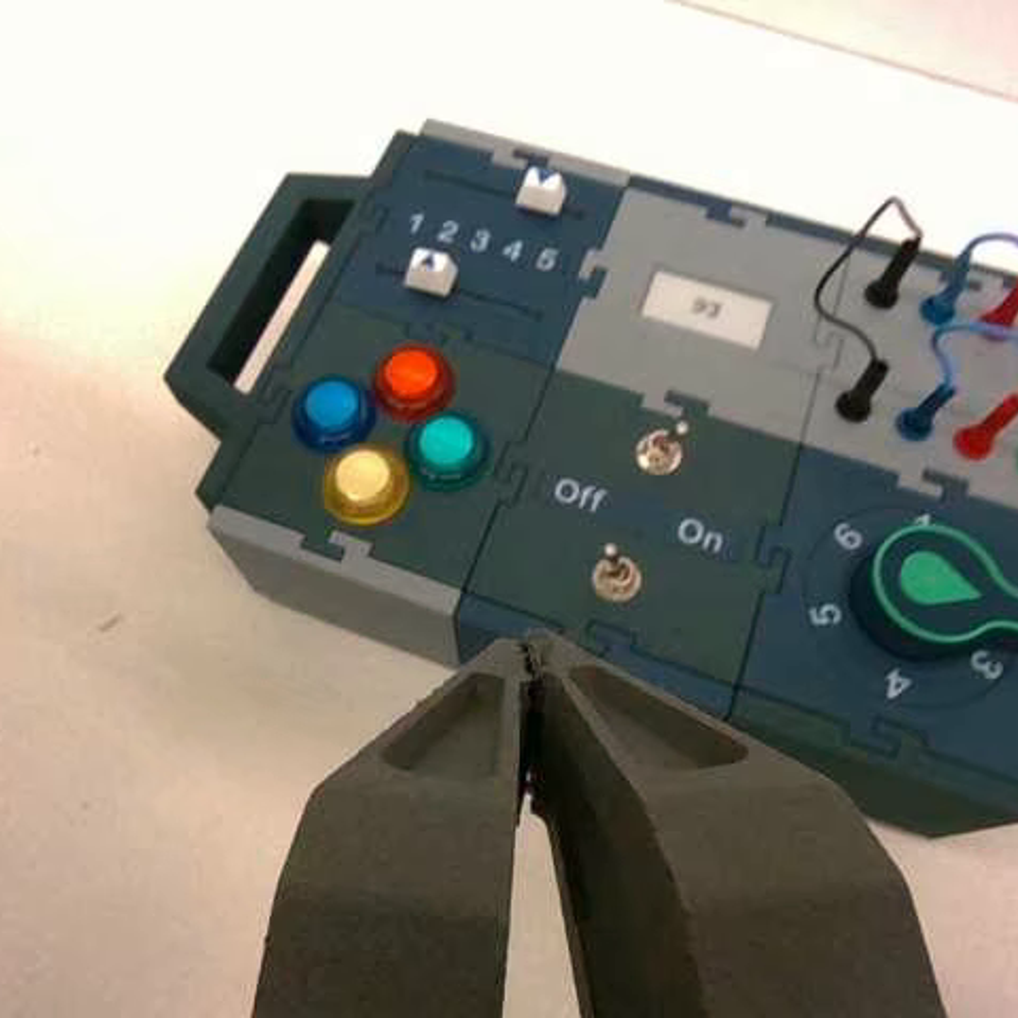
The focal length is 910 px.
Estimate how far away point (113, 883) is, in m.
0.370
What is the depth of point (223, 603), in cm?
41.8
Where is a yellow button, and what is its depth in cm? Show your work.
Pixel: (367, 476)
Endpoints: (323, 485), (408, 485)
Span in pixels = 408 - 323 = 85 px
Real span: about 3.2 cm
Distance = focal length * real span / span in pixels = 910 * 3.2 / 85 = 34.3 cm
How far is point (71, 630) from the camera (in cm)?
41.5
